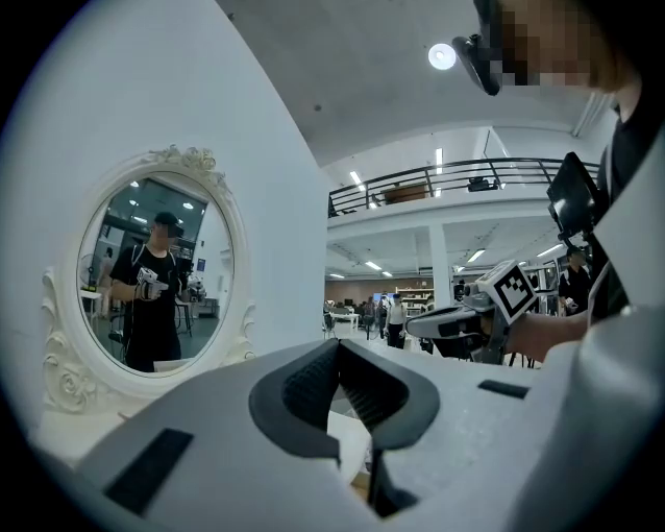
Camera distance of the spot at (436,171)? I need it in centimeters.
Close to 267.9 cm.

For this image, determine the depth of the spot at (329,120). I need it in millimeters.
Around 3289 mm.

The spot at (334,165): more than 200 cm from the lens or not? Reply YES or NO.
YES

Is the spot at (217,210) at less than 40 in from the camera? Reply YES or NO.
YES

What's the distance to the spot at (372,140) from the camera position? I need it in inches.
About 130.7 in.

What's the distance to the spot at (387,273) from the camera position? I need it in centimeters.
About 527.4 cm.

